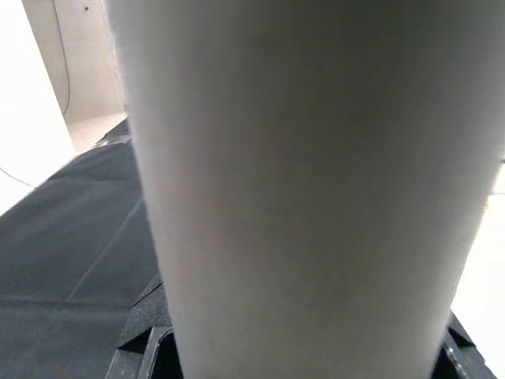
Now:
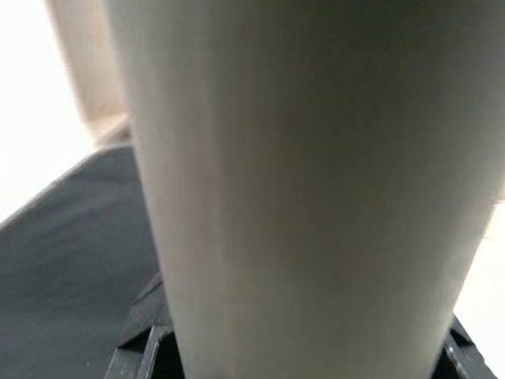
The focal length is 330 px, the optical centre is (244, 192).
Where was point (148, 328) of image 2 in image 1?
on the gripper
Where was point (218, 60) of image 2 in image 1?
out of view
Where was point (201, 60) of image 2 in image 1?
out of view
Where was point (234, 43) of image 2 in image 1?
out of view
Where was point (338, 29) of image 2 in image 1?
out of view
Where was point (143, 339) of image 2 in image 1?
on the gripper
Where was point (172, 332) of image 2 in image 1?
on the gripper
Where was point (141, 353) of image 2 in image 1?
on the gripper
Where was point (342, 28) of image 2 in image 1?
out of view
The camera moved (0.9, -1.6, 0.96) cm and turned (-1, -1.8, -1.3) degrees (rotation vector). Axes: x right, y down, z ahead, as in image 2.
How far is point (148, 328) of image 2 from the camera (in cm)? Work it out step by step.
Same point in image 1: it moves with the camera, so can't triangulate
Depth ≈ 6.5 cm
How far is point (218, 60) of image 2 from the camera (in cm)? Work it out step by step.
Same point in image 1: out of view, so can't triangulate
Depth ≈ 3.8 cm
